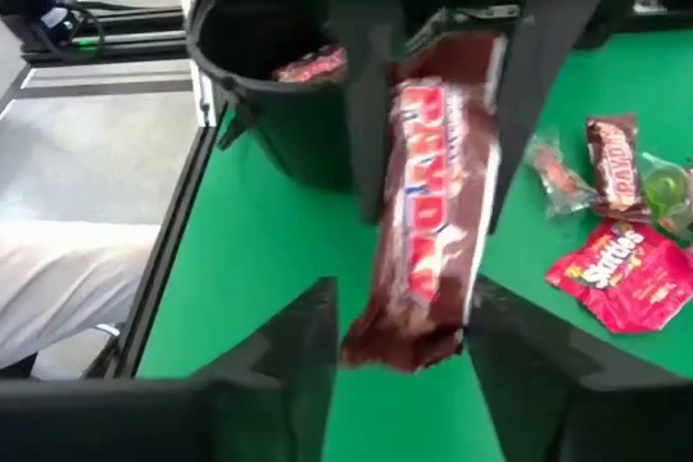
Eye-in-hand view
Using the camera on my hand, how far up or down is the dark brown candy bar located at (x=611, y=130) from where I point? Shift 1.5 cm up to line up.
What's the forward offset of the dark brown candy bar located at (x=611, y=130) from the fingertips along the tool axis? About 22.2 cm, forward only.
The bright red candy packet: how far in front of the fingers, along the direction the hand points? Around 14.8 cm to go.
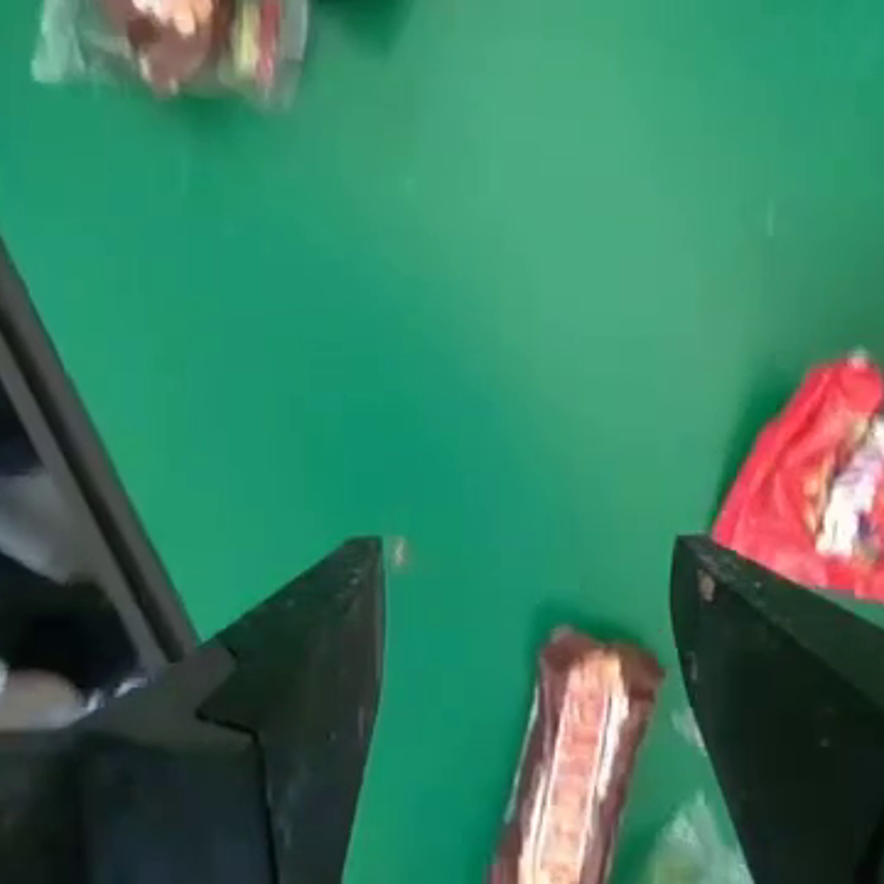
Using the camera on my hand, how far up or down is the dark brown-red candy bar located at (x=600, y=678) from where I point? Shift 10.2 cm down to line up.
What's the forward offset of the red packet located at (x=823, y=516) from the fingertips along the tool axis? About 12.6 cm, forward only.
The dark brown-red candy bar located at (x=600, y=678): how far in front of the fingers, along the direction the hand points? Around 11.1 cm to go.
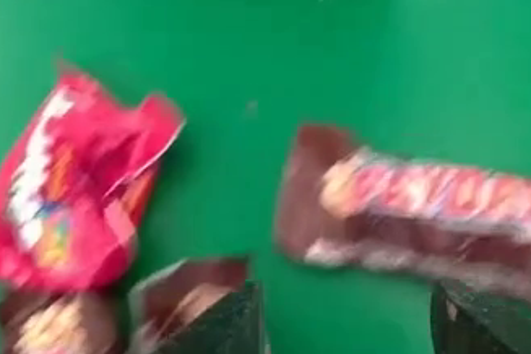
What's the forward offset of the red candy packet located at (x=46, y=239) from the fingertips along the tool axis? About 4.8 cm, forward only.
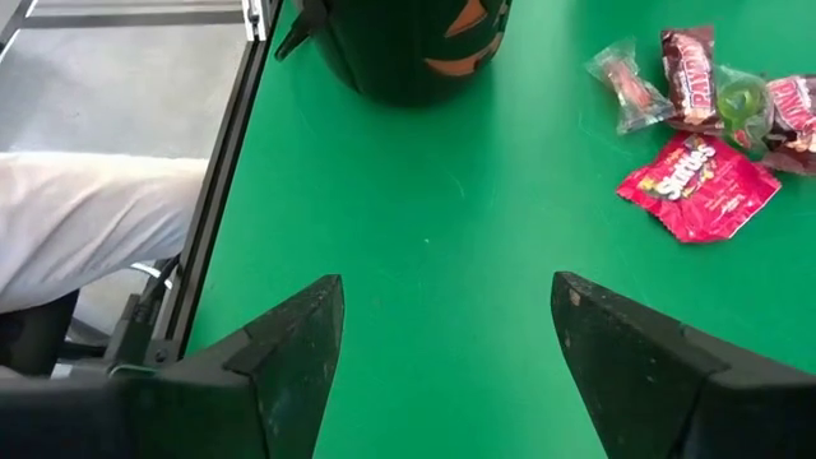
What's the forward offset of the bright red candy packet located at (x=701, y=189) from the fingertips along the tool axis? About 16.7 cm, forward only.
